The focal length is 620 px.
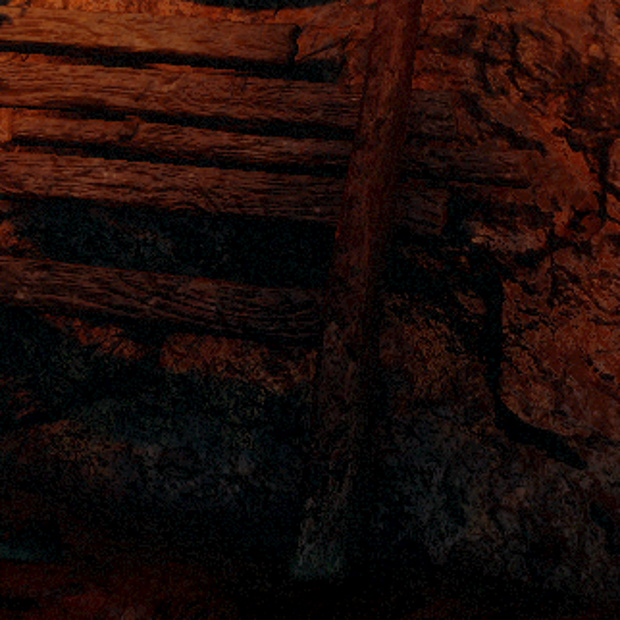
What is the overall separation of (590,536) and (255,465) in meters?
1.57

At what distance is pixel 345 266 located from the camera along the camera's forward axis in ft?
8.24

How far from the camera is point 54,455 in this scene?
3407 mm

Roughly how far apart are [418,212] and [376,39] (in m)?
0.80

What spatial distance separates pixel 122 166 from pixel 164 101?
1.26 ft

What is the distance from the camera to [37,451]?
11.2 feet

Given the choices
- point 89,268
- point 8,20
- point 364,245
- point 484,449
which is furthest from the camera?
point 8,20

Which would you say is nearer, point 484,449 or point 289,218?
point 484,449

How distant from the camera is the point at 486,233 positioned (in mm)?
2927

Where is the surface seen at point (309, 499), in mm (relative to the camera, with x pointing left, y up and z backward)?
(-21, -677, -2400)

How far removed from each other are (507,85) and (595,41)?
550mm

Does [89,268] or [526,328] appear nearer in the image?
[526,328]

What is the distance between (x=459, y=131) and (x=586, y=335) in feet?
3.88

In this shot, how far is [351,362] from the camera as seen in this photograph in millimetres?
2462

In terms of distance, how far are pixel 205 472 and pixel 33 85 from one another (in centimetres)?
214

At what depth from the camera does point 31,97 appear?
332 centimetres

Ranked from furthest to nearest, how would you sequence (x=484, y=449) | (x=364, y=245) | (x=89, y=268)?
(x=89, y=268) > (x=484, y=449) > (x=364, y=245)

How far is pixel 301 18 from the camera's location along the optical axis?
11.1 feet

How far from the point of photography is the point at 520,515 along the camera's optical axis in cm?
257

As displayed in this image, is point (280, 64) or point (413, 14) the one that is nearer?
point (413, 14)

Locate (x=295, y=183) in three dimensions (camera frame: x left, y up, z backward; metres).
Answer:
(0.05, 0.60, -2.90)

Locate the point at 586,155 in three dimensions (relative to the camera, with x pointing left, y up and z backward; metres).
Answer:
(-1.39, 0.78, -2.85)

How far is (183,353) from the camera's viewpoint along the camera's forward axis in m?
3.40
